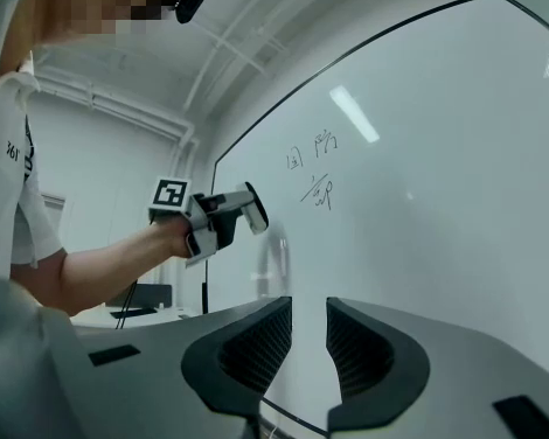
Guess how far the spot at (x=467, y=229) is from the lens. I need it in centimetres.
13.9 cm
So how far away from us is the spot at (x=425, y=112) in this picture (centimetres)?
18.5 cm
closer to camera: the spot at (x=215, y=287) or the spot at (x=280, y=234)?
the spot at (x=280, y=234)
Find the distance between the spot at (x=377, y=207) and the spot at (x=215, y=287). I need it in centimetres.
65.2 cm
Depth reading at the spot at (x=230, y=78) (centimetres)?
192.2 cm
